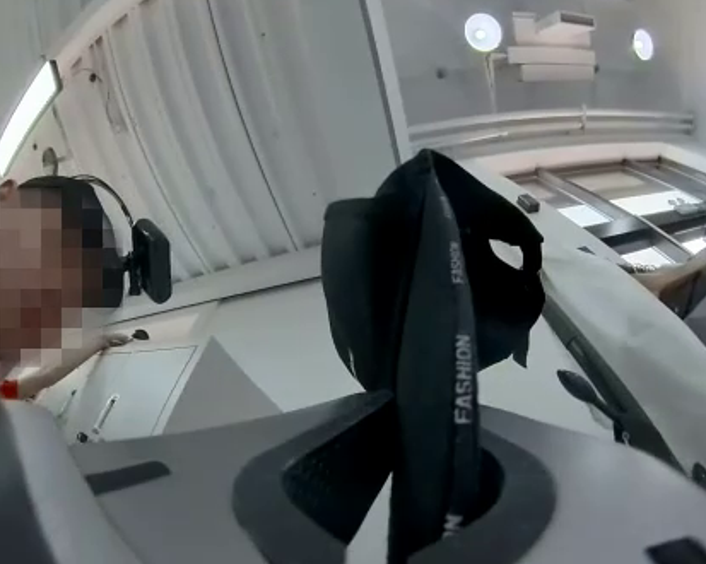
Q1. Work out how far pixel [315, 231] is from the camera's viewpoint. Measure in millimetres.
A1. 1605 mm.

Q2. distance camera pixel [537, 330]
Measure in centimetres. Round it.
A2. 79 cm.

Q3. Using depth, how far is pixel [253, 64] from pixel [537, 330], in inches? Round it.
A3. 70 in.

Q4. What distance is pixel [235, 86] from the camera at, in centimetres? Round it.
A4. 113 cm.

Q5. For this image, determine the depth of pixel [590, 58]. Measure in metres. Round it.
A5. 2.11 m.

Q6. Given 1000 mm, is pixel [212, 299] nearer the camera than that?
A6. Nope.

